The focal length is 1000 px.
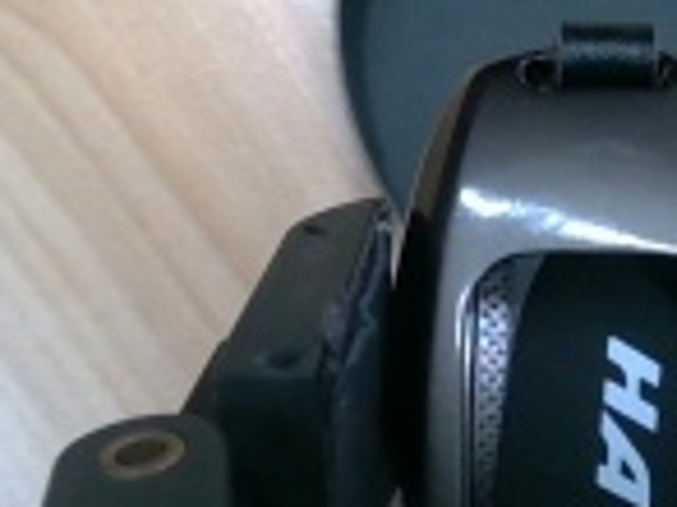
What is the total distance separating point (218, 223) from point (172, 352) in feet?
0.098

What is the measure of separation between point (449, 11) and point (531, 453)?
0.163 metres

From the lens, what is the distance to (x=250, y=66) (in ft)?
0.771

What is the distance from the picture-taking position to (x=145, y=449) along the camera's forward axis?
0.234 feet

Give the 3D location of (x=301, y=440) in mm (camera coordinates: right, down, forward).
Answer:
(-2, 13, 72)

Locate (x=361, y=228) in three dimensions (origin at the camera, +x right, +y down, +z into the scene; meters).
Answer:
(0.002, -0.002, 0.092)

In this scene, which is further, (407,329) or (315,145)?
(315,145)

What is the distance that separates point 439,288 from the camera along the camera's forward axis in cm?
8.5

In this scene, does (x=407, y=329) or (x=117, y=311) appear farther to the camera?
(x=117, y=311)

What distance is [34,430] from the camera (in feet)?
0.765

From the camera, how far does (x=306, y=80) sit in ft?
0.762

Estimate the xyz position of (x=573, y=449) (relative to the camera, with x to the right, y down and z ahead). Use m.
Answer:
(0.020, 0.016, 0.082)

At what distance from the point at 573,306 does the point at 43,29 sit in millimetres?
193

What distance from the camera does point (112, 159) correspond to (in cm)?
23.8

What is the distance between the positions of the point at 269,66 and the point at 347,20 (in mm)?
22

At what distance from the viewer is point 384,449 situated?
0.087 metres

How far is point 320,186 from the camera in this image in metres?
0.229

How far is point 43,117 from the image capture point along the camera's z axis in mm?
242

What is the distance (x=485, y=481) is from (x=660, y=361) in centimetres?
1.8

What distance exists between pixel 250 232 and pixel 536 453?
0.153 m
